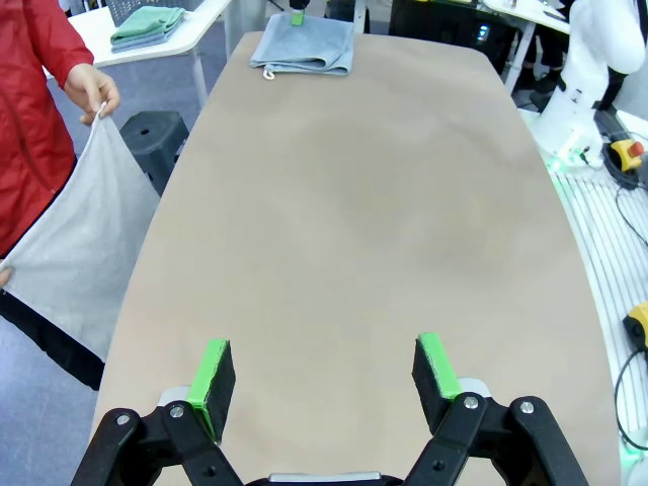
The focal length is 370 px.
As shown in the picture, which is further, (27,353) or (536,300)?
(27,353)

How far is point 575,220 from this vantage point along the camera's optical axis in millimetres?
660

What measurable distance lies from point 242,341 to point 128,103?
2380 mm

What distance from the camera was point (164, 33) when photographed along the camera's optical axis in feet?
2.514

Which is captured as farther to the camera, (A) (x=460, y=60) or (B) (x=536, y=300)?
(A) (x=460, y=60)

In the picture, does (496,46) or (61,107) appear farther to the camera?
(61,107)

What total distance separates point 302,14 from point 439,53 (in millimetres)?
330

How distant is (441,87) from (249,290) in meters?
0.547

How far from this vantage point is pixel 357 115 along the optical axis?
1.913 feet

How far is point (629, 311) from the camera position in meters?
0.541

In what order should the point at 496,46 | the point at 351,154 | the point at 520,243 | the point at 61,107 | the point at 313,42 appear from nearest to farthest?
the point at 520,243 → the point at 351,154 → the point at 313,42 → the point at 496,46 → the point at 61,107

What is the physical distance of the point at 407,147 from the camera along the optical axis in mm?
543

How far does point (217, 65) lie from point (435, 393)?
2633 mm

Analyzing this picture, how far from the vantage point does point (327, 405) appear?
13.11 inches

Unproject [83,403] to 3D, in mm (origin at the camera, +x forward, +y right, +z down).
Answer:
(1095, -905, 581)

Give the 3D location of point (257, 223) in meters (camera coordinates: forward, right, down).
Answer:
(0.454, -0.081, -0.033)

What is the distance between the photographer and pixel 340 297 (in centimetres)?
39.9

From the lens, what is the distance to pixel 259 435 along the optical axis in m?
0.314

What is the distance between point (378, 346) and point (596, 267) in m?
0.549

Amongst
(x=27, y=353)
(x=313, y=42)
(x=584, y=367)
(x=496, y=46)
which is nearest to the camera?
(x=584, y=367)

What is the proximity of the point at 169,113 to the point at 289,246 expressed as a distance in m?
1.208

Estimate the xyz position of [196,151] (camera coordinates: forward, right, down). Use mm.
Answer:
(531, -194, -152)

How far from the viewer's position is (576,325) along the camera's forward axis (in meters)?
0.379
